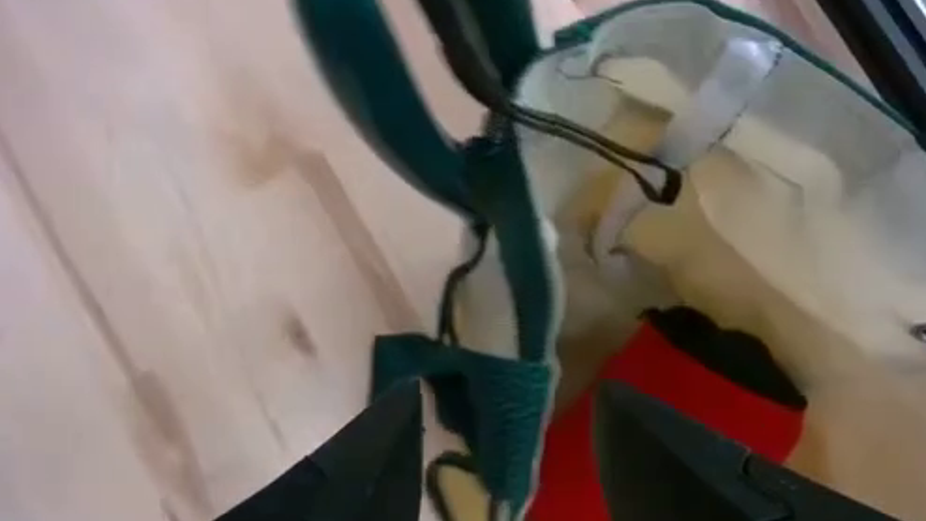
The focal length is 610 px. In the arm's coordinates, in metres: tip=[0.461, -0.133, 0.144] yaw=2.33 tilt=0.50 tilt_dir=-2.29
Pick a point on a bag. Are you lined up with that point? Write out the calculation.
Bag: pixel (758, 201)
Spot straight below the gripper: (519, 411)
Error right in the picture ≈ 0.064 m
Error up in the picture ≈ 0.053 m
Picture right, in the arm's axes = (cos(yaw), sin(yaw)) = (cos(2.33), sin(2.33)) = (-0.688, 0.725)
Picture up, in the arm's axes = (-sin(yaw), cos(yaw)) = (-0.725, -0.688)
Move = error right × picture right + error up × picture up = 0.064 × (-0.688, 0.725) + 0.053 × (-0.725, -0.688) = (-0.082, 0.010) m
New position = tip + move = (0.461, -0.133) + (-0.082, 0.010) = (0.379, -0.123) m
Distance to move = √((-0.082)² + 0.010²) = 0.083 m
Lined up (within 0.02 m)? 0.083 ≥ 0.02, so no
